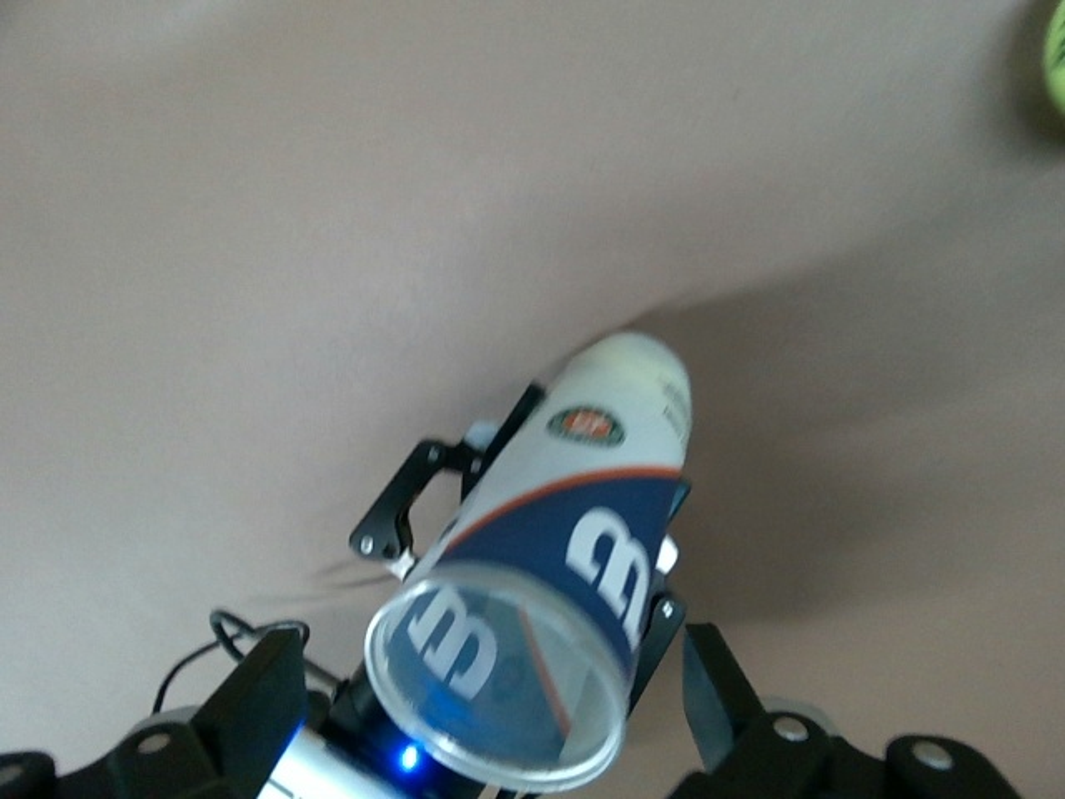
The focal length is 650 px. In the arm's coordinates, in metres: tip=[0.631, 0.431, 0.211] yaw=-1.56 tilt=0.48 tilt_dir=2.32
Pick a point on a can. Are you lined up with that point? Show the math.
Can: pixel (574, 516)
Where the gripper would land: (502, 622)
Error right in the image: about 0.012 m
Error up in the image: about 0.022 m
Image right, in the arm's axes = (cos(yaw), sin(yaw)) = (cos(-1.56), sin(-1.56)) = (0.011, -1.000)
Image up, in the arm's axes = (-sin(yaw), cos(yaw)) = (1.000, 0.011)
Move = error right * image right + error up * image up = 0.012 * (0.011, -1.000) + 0.022 * (1.000, 0.011) = (0.022, -0.012) m
Goal = tip + move = (0.631, 0.431) + (0.022, -0.012) = (0.653, 0.419) m
Distance to move = sqrt(0.022^2 + (-0.012)^2) = 0.025 m
Lined up (within 0.02 m)? 0.025 >= 0.02, so no
